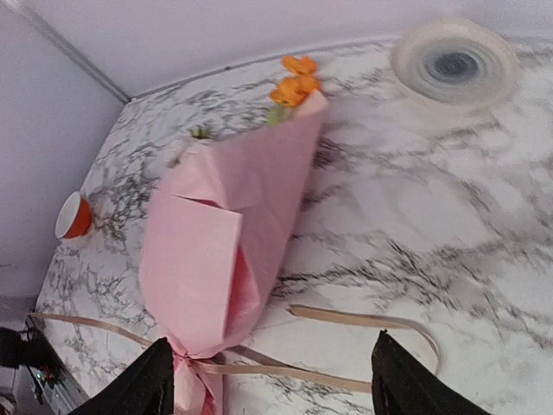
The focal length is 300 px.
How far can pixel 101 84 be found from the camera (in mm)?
794

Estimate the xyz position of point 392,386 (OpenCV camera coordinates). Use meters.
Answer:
(0.038, 0.056, 0.075)

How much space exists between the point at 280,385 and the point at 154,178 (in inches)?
16.99

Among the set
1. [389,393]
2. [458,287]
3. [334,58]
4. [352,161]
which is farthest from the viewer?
[334,58]

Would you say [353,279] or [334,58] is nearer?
[353,279]

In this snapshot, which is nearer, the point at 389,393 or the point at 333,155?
the point at 389,393

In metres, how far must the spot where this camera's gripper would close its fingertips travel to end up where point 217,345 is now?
0.17

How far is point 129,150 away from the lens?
0.66 meters

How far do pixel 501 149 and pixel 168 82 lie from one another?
0.77 metres

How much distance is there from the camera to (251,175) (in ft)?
0.82

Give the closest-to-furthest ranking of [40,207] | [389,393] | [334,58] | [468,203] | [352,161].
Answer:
1. [389,393]
2. [468,203]
3. [352,161]
4. [334,58]
5. [40,207]

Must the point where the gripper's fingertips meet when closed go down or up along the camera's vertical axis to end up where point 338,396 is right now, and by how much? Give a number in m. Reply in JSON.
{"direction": "down", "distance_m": 0.129}

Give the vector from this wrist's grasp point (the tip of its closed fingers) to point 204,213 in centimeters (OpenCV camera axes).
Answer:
(-5.2, -4.5, 13.9)

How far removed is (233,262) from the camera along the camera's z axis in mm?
227

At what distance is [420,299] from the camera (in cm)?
24.5

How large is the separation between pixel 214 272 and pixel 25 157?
2.520ft

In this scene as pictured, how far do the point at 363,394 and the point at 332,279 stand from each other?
4.81 inches

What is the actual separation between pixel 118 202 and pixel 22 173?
0.37 meters

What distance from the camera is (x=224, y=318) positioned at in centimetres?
23.2

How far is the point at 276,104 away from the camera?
458 millimetres

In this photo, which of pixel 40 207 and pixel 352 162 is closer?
pixel 352 162

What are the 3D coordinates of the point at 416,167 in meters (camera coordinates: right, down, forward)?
(0.165, -0.043, 0.304)

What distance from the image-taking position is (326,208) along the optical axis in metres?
0.34

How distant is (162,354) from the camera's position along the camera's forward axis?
85 mm

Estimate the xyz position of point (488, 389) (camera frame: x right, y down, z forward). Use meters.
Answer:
(0.191, 0.159, 0.175)

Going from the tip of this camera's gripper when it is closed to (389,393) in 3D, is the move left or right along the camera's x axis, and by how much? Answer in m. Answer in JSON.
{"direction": "right", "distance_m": 0.038}

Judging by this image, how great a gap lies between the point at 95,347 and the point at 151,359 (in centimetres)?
49.0
